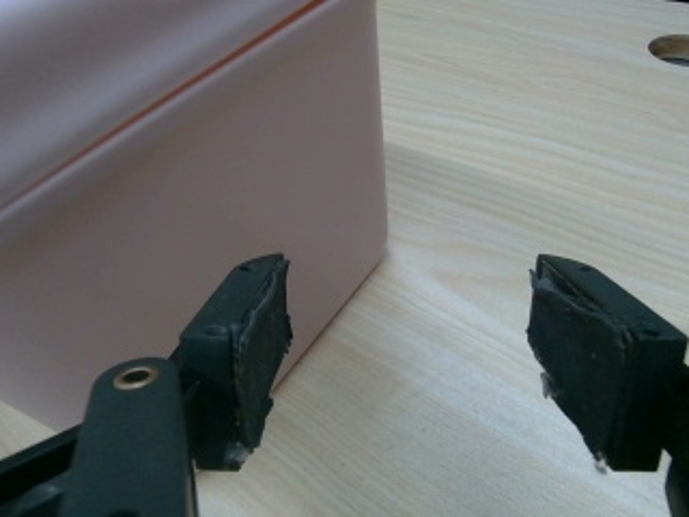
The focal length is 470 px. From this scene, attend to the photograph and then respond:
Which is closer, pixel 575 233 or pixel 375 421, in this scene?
pixel 375 421

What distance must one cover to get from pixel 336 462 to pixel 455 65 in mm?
293

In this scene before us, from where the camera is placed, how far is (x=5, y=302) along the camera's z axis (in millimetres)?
88

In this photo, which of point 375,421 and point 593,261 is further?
point 593,261

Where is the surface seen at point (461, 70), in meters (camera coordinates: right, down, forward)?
(0.087, -0.139, 0.339)

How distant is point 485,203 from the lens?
247 millimetres

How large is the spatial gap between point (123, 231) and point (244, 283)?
0.035 metres

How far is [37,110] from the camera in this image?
0.267 ft

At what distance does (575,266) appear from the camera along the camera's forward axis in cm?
9.1

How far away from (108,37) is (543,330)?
0.326ft

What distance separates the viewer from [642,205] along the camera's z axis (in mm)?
231

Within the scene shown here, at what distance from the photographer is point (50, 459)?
0.063 m

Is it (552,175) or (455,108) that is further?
(455,108)

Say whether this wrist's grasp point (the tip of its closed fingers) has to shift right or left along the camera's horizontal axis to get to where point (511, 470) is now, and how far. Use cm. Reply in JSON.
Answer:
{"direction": "right", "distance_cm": 4.3}

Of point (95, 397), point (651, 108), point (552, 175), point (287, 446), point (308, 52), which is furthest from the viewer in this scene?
point (651, 108)

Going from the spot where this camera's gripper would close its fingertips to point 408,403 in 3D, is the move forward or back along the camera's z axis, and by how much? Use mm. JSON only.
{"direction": "forward", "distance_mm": 68}

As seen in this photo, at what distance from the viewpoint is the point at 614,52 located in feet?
1.094

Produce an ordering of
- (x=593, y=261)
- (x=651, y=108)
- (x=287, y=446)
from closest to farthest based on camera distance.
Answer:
1. (x=287, y=446)
2. (x=593, y=261)
3. (x=651, y=108)

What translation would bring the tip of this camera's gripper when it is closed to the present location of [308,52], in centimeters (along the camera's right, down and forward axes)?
(-2.5, -6.3, 1.7)

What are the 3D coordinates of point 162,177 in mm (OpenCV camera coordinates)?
(-40, -18, 106)

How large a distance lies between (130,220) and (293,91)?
0.057 metres

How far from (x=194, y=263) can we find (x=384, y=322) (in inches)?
4.33

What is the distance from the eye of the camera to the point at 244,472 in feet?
0.562

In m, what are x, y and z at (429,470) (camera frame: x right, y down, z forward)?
(0.030, 0.075, 0.163)

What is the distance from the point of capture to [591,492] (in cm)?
15.1

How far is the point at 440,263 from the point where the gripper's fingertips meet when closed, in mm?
116
